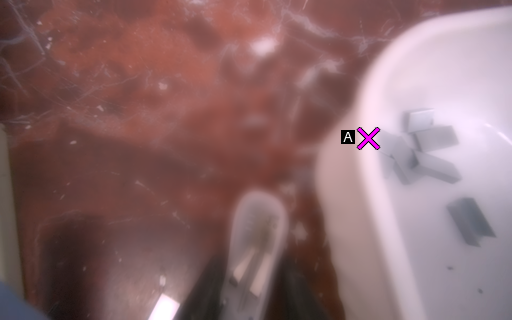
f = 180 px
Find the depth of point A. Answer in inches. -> 2.0 inches.
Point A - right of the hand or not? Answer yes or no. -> Yes.
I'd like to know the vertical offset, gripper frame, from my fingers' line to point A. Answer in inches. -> 2.7 inches up.
